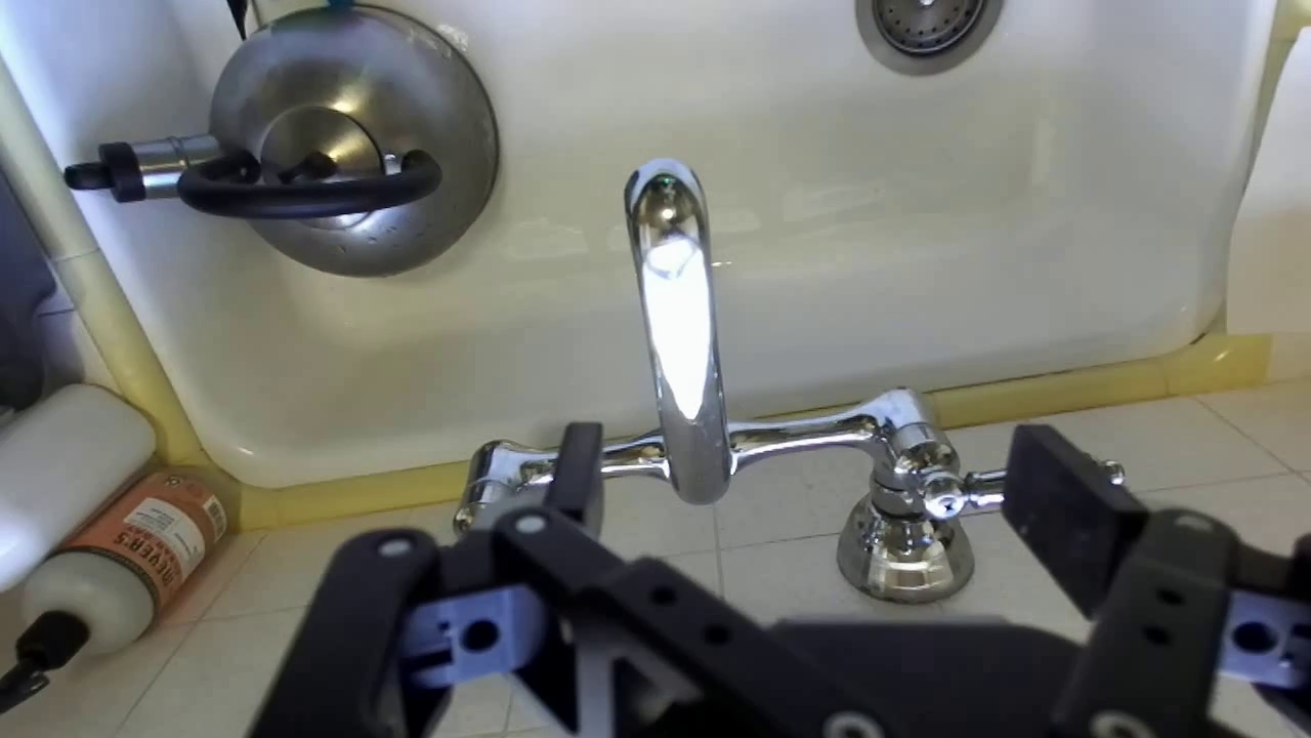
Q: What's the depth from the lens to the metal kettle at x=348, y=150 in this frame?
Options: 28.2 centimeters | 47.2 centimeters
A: 47.2 centimeters
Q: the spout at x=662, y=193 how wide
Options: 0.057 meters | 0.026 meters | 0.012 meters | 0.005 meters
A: 0.026 meters
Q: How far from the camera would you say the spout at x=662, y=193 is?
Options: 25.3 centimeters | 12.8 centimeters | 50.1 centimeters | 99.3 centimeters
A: 25.3 centimeters
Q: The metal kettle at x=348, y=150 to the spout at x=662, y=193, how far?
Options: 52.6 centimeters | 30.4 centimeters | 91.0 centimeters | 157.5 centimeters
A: 30.4 centimeters
